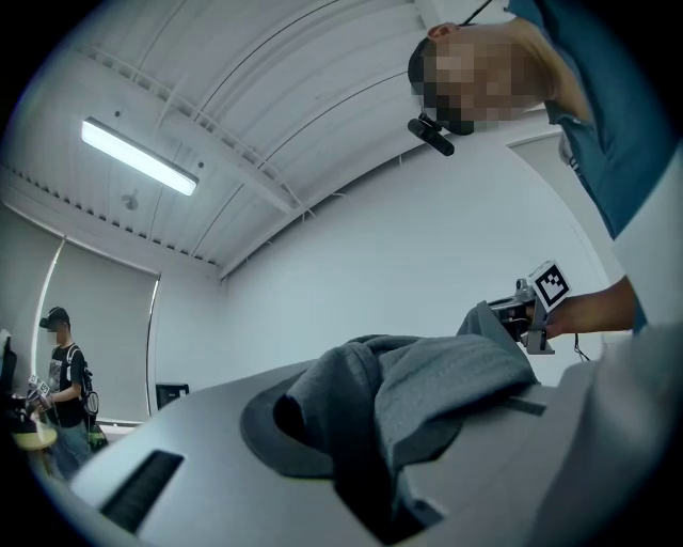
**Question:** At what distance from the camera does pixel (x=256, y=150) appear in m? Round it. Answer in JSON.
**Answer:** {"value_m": 1.1}

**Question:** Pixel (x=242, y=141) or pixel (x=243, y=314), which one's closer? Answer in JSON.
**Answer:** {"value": "pixel (x=242, y=141)"}

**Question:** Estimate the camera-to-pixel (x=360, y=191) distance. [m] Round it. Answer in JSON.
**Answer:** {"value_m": 1.4}

